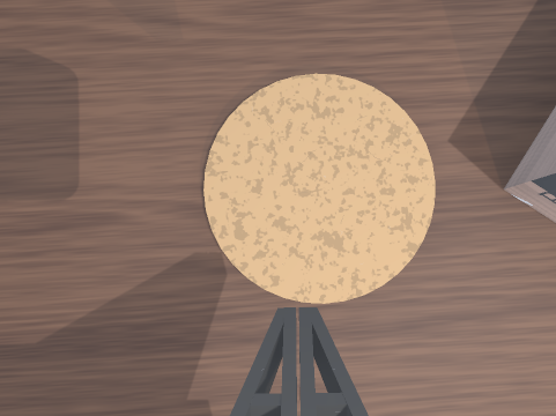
How far is the coaster @ (319,188) displaced sideways from the gripper fingers, in centimetres? Close to 1.0 cm to the right.
how much to nudge the hand left or right for the spot at (267,228)
Answer in centimetres. Something like 1.2 cm to the left.
Is the spot at (163,89) less than 31 cm away from the gripper tips or not? Write 1 for yes and 0 for no. 1
For the fingers to point straight at the spot at (545,390), how much horizontal and vertical travel is needed, in centimetres? Correction is 10.5 cm to the right and 7.7 cm down.
